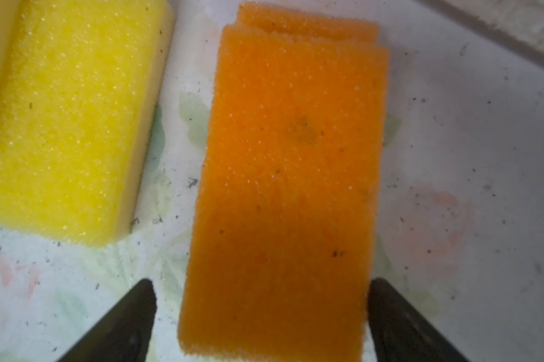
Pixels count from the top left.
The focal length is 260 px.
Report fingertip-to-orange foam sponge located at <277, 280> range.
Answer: 8mm
